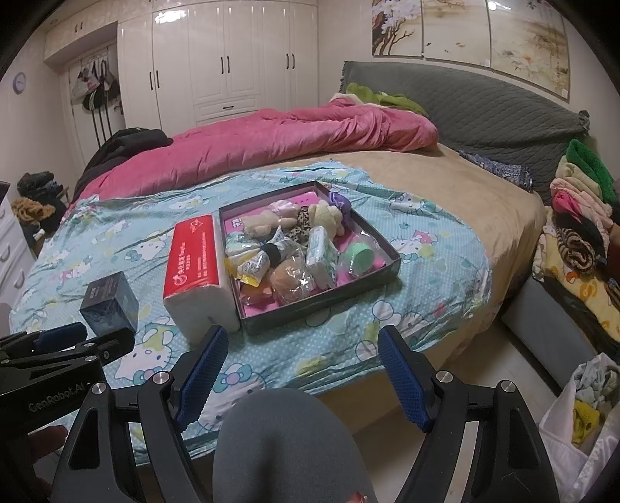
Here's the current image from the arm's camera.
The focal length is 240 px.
<question>Could you estimate how far the point at 128,112 is from the camera? Measure in cm. Round it. Leave out the unit.</question>
<answer>161</answer>
<question>I'd like to know which is nearer the camera: the point at 450,115 or the point at 190,162.</question>
<answer>point at 190,162</answer>
<question>How much is the distance from the point at 450,115 to the point at 382,71? Measure in cm. Round it. Leave out the unit.</question>
<answer>80</answer>
<question>Estimate the extra distance from the camera to the point at 315,151 compared with the point at 154,323. Measure in cm. Round it. Leave out the unit.</question>
<answer>53</answer>
<question>the depth at the point at 268,75? Measure in cm. Round it. Leave out the unit.</question>
<answer>214</answer>
<question>Work out how far the point at 382,71 is from the camera's viewpoint. Measure in cm. Round it. Leave out the unit.</question>
<answer>145</answer>
<question>Could you tell me how far apart the point at 190,162 and the point at 154,323 really are? Measure in cm. Round it. Leave out the unit.</question>
<answer>55</answer>
